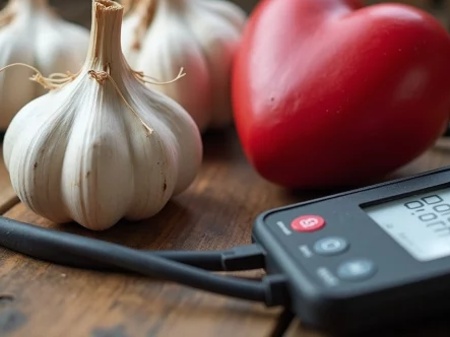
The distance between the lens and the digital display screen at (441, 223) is 32.2 cm.
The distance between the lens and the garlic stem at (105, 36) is 34.6 cm.
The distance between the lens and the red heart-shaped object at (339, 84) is 36.5 cm.
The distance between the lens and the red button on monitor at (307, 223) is 32.5 cm.
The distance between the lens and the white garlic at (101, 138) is 34.0 cm.
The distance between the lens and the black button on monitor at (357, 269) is 30.0 cm.
